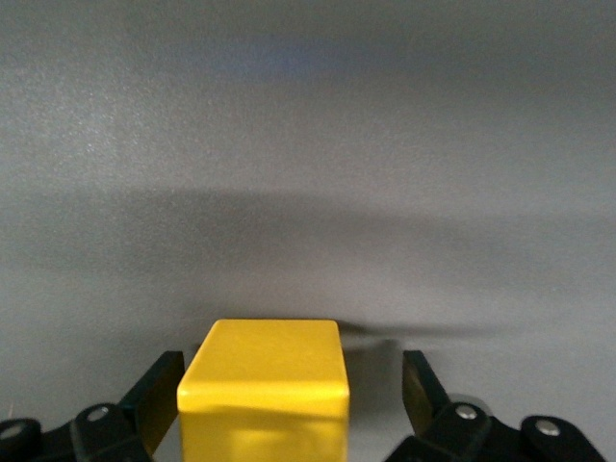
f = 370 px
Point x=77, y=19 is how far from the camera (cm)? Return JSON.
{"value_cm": 13.2}

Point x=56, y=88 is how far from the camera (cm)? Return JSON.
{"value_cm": 13.5}

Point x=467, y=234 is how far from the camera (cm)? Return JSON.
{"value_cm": 14.8}

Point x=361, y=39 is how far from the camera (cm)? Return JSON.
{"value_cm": 13.6}

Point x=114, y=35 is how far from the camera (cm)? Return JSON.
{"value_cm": 13.3}

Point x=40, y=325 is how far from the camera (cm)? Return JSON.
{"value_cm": 14.9}

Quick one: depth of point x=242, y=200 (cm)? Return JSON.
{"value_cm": 14.3}

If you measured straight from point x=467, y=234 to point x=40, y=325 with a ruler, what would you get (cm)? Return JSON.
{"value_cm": 17.5}

